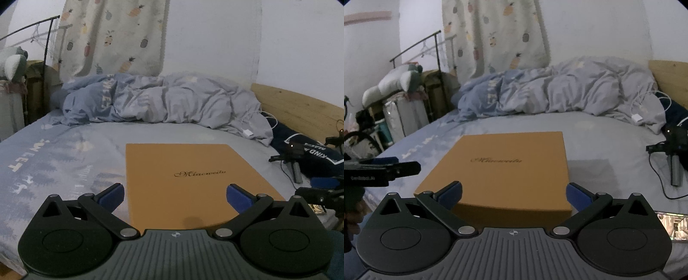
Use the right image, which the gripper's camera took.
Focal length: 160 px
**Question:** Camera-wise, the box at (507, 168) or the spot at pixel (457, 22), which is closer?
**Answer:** The box at (507, 168)

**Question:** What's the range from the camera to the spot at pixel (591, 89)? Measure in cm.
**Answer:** About 86.2 cm

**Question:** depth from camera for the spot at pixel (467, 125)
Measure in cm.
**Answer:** About 93.4 cm

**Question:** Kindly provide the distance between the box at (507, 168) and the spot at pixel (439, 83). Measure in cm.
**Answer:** About 164.9 cm

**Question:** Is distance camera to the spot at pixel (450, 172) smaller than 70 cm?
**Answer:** Yes

